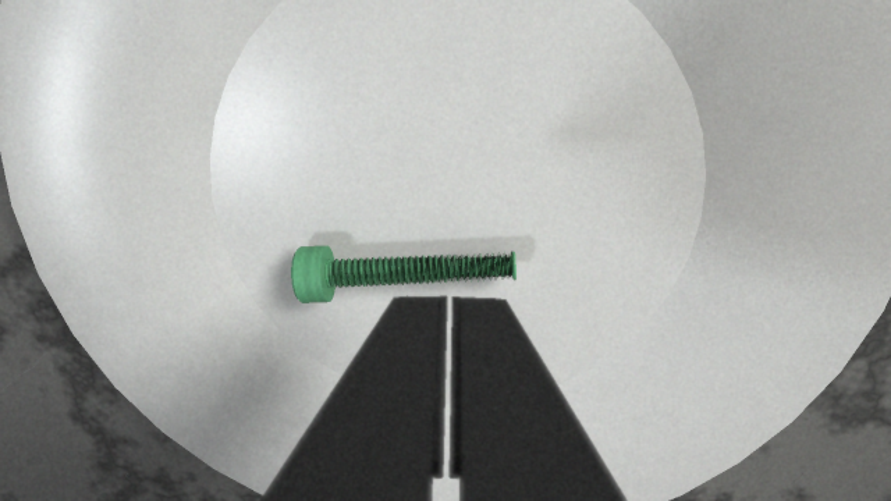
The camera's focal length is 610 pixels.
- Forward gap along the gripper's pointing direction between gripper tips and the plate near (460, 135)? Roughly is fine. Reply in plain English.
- That'd be 6 cm.
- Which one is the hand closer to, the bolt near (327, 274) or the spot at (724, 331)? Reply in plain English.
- The bolt near (327, 274) is the closer one.
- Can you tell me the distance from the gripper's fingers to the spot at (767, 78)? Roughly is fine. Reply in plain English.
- 9 cm from the fingertips.
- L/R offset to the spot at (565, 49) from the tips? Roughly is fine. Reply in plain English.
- 3 cm to the right or so.
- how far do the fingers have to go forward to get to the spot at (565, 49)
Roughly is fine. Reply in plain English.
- About 6 cm along the axis.
